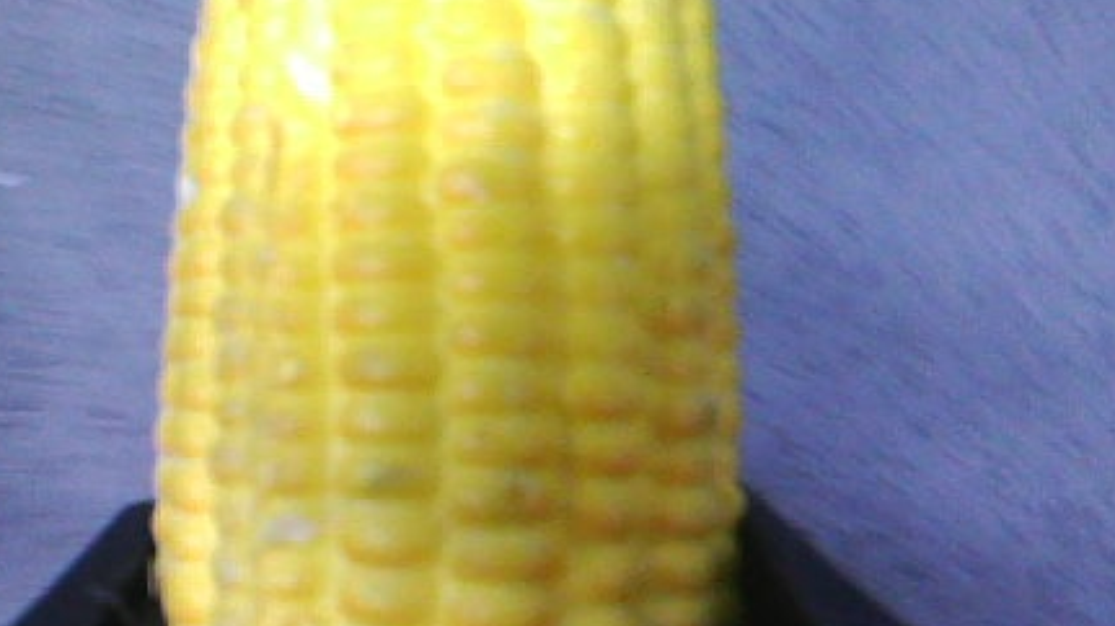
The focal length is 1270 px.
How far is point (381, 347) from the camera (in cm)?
9.0
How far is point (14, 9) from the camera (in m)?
0.317
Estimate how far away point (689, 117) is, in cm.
10.2
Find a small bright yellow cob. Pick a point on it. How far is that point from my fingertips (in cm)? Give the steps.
Where the fingertips would meet: at (445, 591), depth ≈ 11.7 cm
Small bright yellow cob: at (448, 433), depth ≈ 8.9 cm
Forward = object depth - fingertip depth = 8.9 - 11.7 = -2.8 cm
Right of the fingertips ≈ -0.1 cm
Down from the fingertips ≈ -1.9 cm
Straight-line distance = sqrt(forward^2 + right^2 + down^2) = sqrt((-2.8)^2 + (-0.1)^2 + (-1.9)^2) = 3.4 cm
